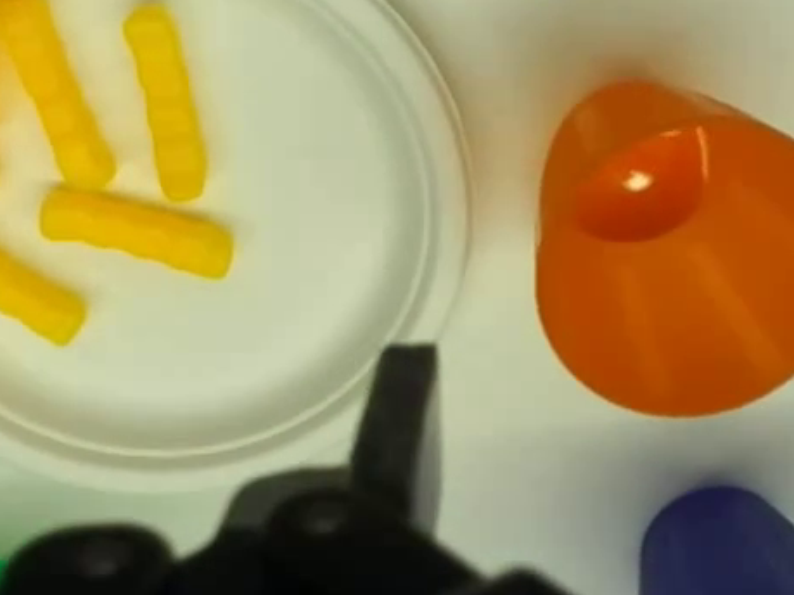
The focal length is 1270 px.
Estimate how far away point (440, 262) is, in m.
0.371
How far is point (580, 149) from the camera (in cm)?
33.1
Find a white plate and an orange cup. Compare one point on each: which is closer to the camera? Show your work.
White plate: pixel (315, 263), depth ≈ 37.6 cm
Orange cup: pixel (730, 300), depth ≈ 31.5 cm
Compare the depths: 31.5 < 37.6
Answer: orange cup
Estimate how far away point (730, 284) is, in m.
0.315
